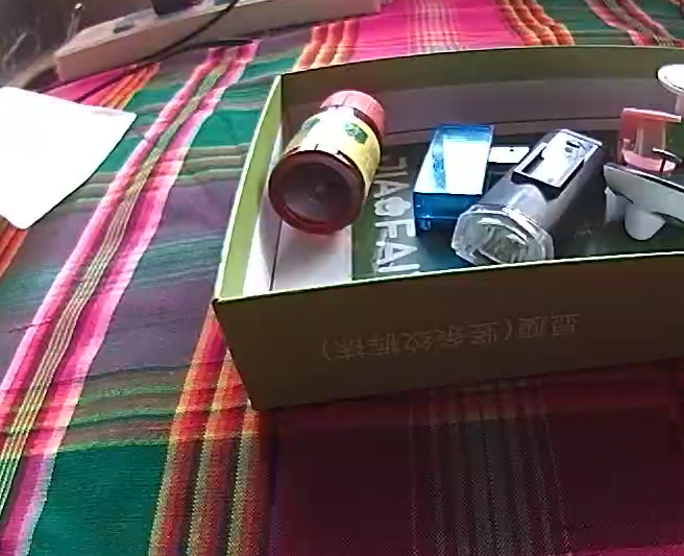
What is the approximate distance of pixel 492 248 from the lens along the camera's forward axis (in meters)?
0.18

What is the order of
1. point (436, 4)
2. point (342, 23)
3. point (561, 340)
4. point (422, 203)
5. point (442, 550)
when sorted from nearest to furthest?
1. point (442, 550)
2. point (561, 340)
3. point (422, 203)
4. point (342, 23)
5. point (436, 4)

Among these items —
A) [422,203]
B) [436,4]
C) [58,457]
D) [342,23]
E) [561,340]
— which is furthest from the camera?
[436,4]

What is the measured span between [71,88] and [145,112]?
0.463ft

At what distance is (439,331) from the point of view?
0.473 feet

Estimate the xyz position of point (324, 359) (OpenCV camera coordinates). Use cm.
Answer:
(-0.4, 1.9, 15.0)

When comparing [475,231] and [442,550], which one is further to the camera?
[475,231]

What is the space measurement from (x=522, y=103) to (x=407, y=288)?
0.15 meters

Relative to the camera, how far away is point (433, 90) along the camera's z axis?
0.26 meters

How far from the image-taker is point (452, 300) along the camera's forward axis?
13.9cm

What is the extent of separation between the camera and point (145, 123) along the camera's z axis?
1.124ft

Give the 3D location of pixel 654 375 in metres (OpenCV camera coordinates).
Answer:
(0.080, 0.023, 0.149)

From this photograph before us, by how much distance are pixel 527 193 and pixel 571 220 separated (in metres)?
0.02

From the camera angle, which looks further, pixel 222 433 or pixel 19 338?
pixel 19 338

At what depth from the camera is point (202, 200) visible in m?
0.26

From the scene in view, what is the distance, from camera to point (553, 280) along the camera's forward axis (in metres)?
0.13

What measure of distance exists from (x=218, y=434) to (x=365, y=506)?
0.05 m

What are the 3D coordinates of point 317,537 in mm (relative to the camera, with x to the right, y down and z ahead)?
(-7, 56, 132)

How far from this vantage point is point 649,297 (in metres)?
0.14

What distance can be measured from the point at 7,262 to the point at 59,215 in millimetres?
33

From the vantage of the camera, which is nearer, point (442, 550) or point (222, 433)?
point (442, 550)

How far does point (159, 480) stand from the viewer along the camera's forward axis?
0.15 metres

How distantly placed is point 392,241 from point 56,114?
23.2 centimetres
